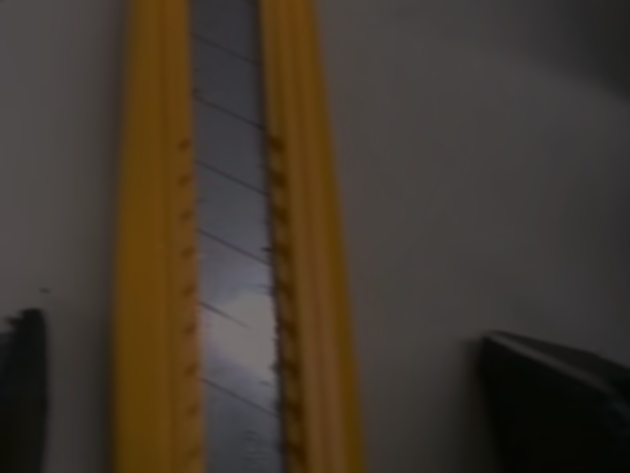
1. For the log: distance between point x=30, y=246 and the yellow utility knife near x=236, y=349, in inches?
1.3
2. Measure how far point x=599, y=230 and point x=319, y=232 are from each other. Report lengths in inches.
1.7
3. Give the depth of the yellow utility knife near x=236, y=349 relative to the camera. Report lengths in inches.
3.3
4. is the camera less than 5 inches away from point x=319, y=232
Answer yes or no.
yes
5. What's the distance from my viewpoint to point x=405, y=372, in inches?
3.9
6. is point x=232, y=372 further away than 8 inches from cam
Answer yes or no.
no
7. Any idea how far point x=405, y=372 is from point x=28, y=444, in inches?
1.9
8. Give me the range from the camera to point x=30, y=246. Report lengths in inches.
3.8
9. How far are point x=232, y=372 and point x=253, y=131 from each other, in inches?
1.3
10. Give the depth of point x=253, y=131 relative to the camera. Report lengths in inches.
3.9
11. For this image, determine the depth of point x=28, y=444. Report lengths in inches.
3.2
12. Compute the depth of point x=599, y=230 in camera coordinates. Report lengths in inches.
4.3
